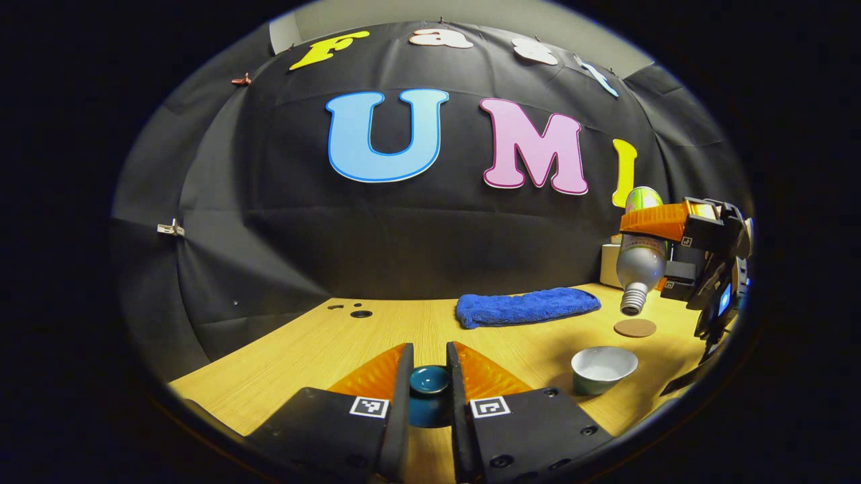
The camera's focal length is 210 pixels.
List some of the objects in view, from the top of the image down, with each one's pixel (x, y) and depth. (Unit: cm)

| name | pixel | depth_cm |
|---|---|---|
| pink letter M | [514, 133] | 48.9 |
| blue letter U | [352, 154] | 46.6 |
| white box | [608, 276] | 57.8 |
| blue cloth | [473, 311] | 44.3 |

